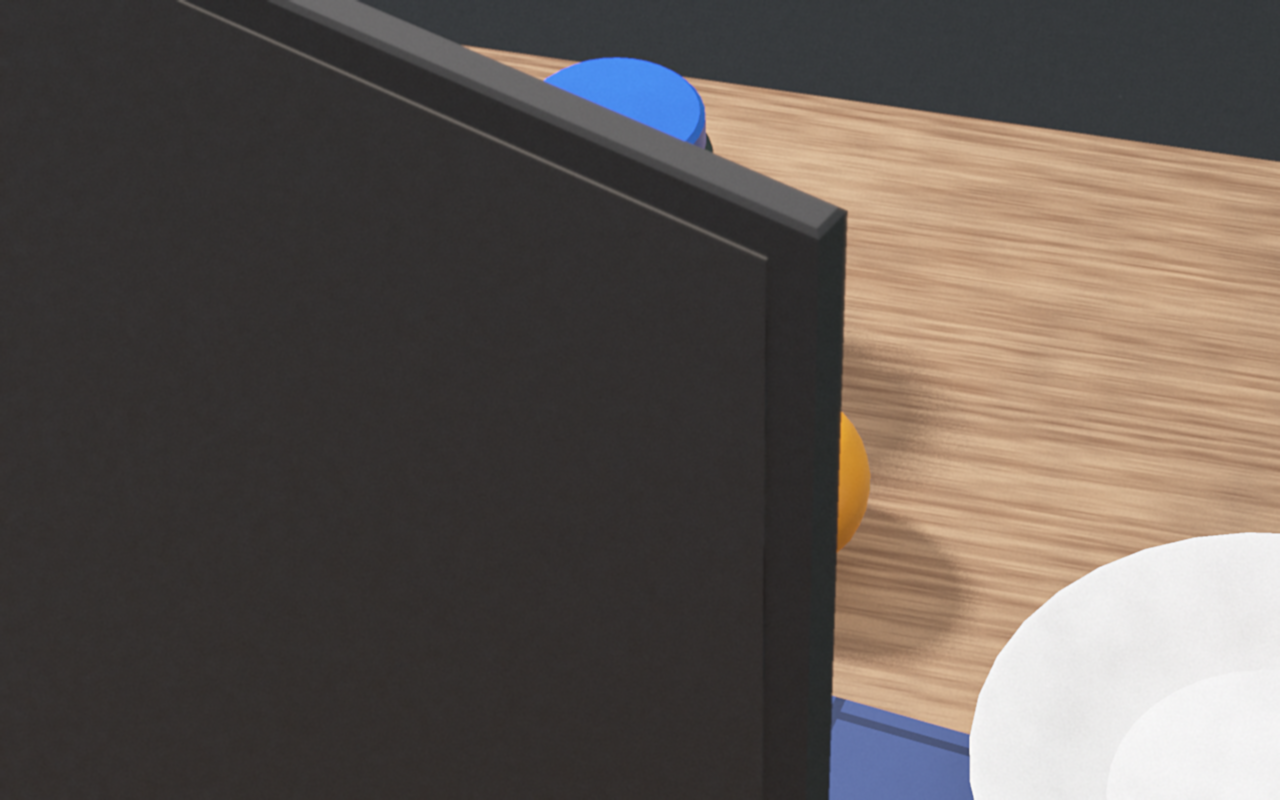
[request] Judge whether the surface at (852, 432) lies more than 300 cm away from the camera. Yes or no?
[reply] No
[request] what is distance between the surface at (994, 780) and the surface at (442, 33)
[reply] About 170.9 cm
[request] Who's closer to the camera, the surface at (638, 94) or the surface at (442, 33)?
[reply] The surface at (638, 94)
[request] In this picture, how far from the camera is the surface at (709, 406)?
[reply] About 50.1 cm
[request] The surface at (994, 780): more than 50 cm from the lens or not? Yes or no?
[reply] Yes
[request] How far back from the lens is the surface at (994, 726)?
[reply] About 97.1 cm
